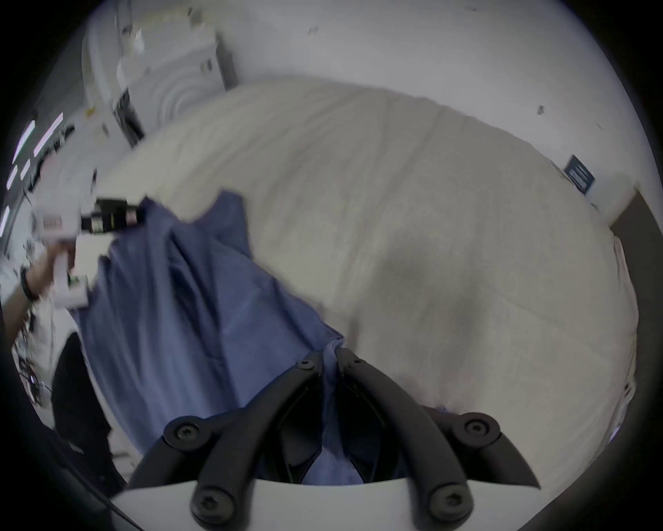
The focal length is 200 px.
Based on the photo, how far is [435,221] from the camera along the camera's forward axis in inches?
8.12

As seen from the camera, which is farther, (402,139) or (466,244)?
(402,139)

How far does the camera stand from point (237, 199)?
0.24 m

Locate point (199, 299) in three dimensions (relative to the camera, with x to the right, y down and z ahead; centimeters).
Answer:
(-13.2, 3.4, 16.5)

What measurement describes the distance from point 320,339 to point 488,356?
6.21 inches

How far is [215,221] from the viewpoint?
217 mm

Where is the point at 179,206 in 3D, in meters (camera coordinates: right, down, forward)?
(-0.260, -0.102, 0.260)

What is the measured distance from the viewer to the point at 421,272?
0.585 feet

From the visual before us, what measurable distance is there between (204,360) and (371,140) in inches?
15.69

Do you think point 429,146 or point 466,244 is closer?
point 466,244

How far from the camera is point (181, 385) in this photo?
0.413 ft

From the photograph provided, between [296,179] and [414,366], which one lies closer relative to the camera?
[414,366]

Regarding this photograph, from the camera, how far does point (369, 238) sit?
0.657 feet

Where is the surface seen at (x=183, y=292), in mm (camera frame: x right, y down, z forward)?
(-160, 29, 172)

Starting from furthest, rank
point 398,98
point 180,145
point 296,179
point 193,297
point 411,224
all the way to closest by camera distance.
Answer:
point 398,98 → point 180,145 → point 296,179 → point 411,224 → point 193,297

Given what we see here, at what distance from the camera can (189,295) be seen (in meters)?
0.17

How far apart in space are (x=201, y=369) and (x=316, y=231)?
0.590ft

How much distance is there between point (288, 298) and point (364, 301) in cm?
6.7

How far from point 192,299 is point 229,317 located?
0.06m

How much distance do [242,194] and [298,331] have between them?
0.21m

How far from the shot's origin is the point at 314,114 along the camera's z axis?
395 mm

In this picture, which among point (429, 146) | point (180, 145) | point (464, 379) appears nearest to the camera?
point (464, 379)

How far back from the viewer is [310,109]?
426mm
